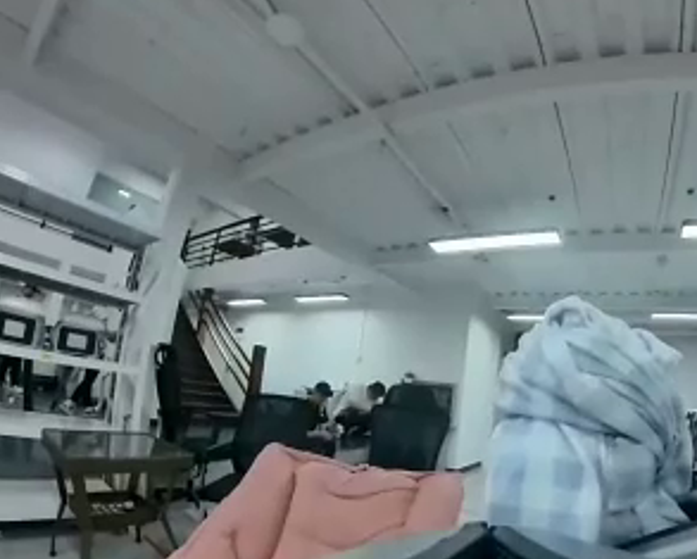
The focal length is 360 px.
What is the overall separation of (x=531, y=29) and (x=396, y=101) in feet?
3.279

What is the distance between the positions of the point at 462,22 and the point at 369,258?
341.1 cm

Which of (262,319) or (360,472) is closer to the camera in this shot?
(360,472)

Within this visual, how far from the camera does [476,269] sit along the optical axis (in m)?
4.573

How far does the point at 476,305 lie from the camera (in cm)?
470.1

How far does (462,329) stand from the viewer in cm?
458.8

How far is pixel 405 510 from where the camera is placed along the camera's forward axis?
848mm

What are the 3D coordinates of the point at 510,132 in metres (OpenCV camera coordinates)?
(1.060, -1.095, 2.355)

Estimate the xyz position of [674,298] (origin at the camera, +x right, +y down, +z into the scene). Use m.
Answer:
(4.275, 0.059, 3.516)

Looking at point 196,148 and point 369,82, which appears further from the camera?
point 196,148

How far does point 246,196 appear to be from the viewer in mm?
3664

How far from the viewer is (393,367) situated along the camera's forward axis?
5028 mm

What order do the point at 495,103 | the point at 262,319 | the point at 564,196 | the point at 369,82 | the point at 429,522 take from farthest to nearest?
the point at 262,319 → the point at 564,196 → the point at 369,82 → the point at 495,103 → the point at 429,522

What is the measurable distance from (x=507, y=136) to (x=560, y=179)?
65.1 centimetres

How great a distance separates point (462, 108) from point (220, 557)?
2.363 meters

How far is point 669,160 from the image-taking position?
1928 mm

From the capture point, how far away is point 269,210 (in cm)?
387.9

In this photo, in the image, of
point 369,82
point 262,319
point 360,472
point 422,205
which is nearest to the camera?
point 360,472

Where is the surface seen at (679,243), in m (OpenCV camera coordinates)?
(3.187, -0.540, 2.616)

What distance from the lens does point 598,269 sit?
369.5cm

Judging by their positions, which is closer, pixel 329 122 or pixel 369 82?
pixel 369 82

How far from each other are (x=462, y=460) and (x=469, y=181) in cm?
347.2

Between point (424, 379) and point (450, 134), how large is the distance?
10.669ft
